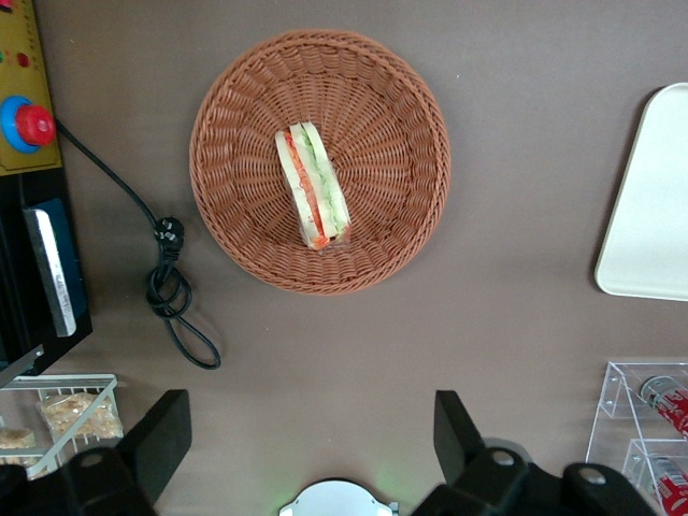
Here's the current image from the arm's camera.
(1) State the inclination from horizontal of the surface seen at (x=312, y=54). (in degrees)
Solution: 58
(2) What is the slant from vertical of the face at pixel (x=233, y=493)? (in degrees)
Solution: 90
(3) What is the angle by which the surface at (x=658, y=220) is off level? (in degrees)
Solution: 1
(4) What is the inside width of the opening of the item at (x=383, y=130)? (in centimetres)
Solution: 27.4
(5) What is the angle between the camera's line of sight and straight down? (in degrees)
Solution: 18
